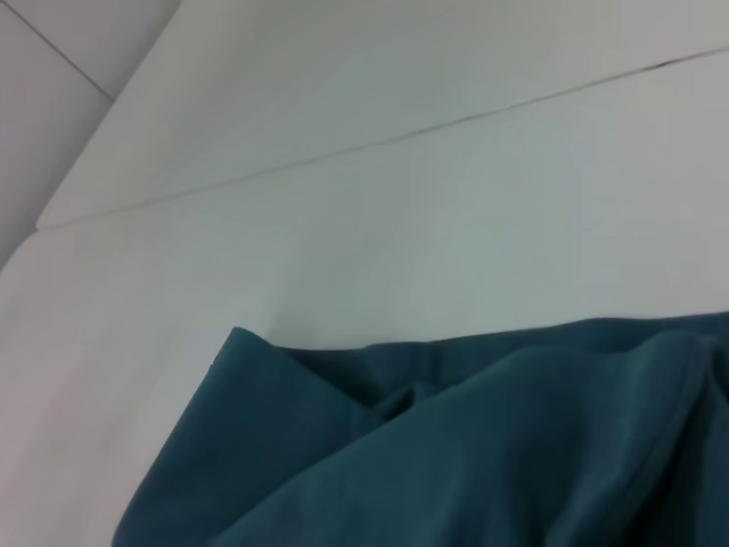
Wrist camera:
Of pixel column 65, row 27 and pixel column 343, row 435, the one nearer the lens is pixel column 343, row 435.
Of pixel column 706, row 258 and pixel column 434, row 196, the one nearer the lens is pixel column 706, row 258.
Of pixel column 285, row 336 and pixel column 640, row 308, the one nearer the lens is pixel column 640, row 308.
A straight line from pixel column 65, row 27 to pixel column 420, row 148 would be 659 millimeters long.
